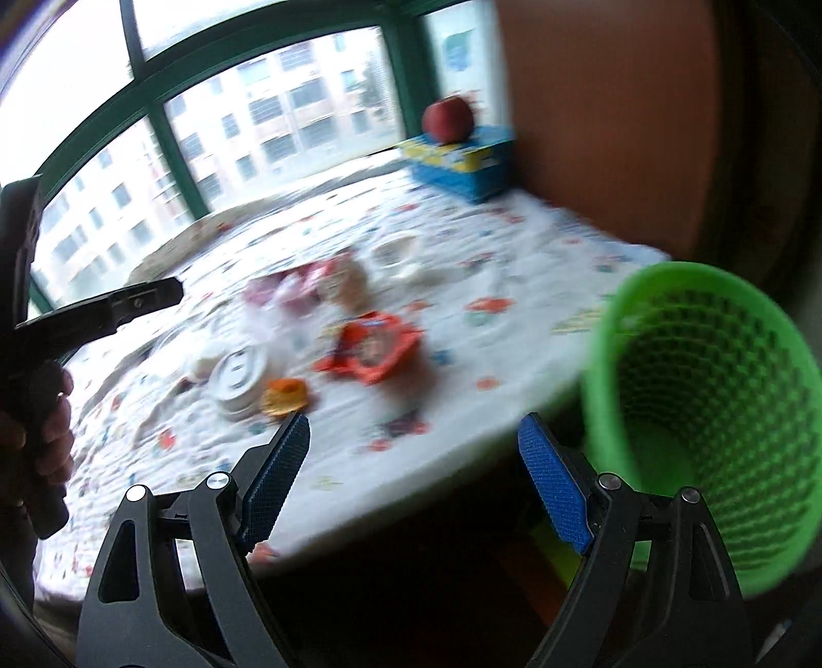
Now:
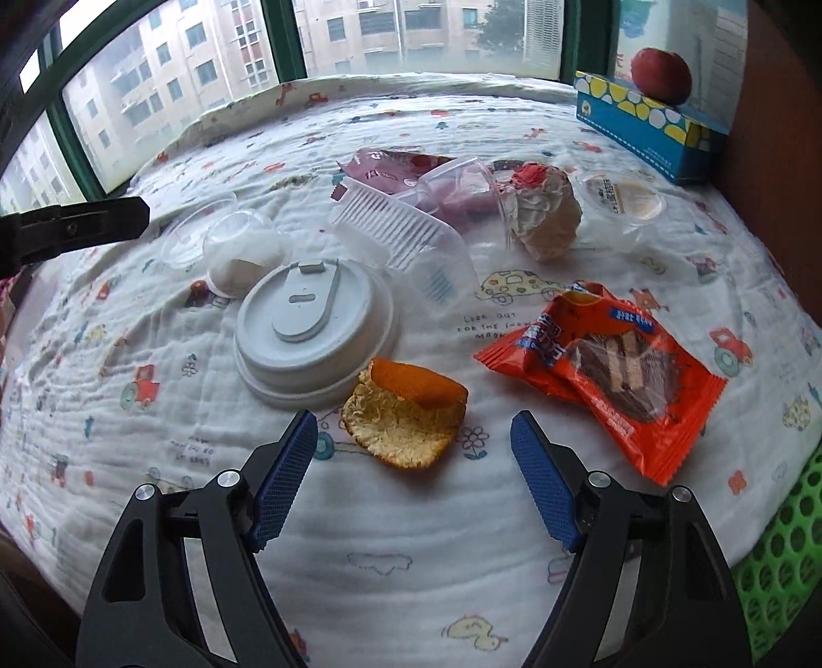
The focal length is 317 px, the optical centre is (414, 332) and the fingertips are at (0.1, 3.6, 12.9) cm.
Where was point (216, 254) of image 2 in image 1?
[189, 360]
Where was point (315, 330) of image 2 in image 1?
[246, 378]
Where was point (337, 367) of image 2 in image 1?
[258, 390]
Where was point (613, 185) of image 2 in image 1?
[390, 245]
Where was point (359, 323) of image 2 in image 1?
[264, 369]
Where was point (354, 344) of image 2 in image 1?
[263, 378]
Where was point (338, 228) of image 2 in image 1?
[249, 328]
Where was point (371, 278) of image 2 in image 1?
[266, 349]
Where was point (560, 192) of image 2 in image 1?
[346, 270]
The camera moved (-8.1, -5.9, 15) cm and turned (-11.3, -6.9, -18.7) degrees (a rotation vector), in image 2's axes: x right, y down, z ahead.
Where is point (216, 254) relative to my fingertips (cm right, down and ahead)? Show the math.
Same point in image 1: (189, 360)
Lens distortion: too large to triangulate
Depth by eye ≈ 17.4 cm
Right of the camera ≈ -13.0 cm
Down from the camera ≈ -5.1 cm
From the fingertips = (right, down, depth) − fingertips = (-13.0, -5.1, 17.4) − (0.1, 3.6, 12.9) = (-13.1, -8.7, 4.5) cm
Between the fingers? no
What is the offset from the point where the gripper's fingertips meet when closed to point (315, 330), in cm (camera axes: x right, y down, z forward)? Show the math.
Same point in image 1: (246, 378)
Lens distortion: significant, but it mostly cancels in the depth
With the camera's turn undone = (246, 378) rotated by (11.3, 6.9, 18.7) degrees = (295, 268)
Parallax in y = 268 − 330 = -62 px
Pixels from centre = 268 − 332 = -64 px
Depth = (focal length × move down − pixels from centre × move ahead) ÷ parallax = (317 × (-5.9) − (-64) × 15) ÷ (-62) = (-1870.3 − (-960)) ÷ (-62) = -910.3 ÷ (-62) = 14.7 cm
Right of the camera ≈ -4.8 cm
Down from the camera ≈ -0.1 cm
From the fingertips = (right, down, depth) − fingertips = (-4.8, -0.1, 14.7) − (0.1, 3.6, 12.9) = (-4.9, -3.7, 1.8) cm
Between the fingers? no
